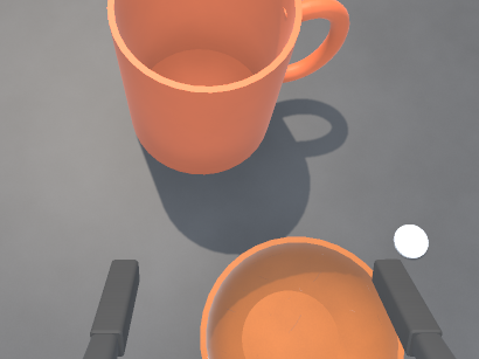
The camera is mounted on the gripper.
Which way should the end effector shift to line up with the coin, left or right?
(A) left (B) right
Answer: B
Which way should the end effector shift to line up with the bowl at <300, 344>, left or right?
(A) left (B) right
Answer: B
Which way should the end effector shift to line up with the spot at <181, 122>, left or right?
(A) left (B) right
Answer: A
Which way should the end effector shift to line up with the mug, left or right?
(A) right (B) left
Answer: B
